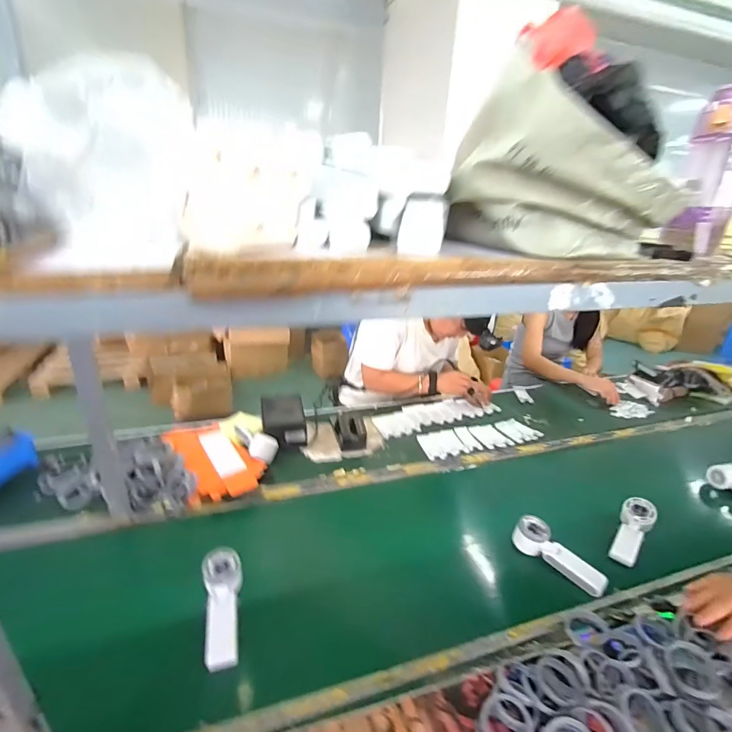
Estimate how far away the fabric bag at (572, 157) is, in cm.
39.7
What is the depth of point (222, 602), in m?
0.620
